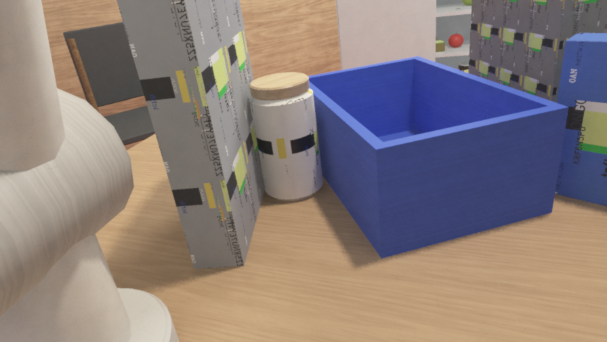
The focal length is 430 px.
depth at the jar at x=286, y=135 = 0.511 meters.
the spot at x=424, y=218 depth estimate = 0.425 meters.
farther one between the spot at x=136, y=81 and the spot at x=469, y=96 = The spot at x=136, y=81.
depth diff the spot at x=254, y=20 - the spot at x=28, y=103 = 2.591 meters.
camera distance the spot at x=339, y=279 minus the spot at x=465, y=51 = -1.534 meters.
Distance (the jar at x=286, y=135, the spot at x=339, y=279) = 0.186 meters.
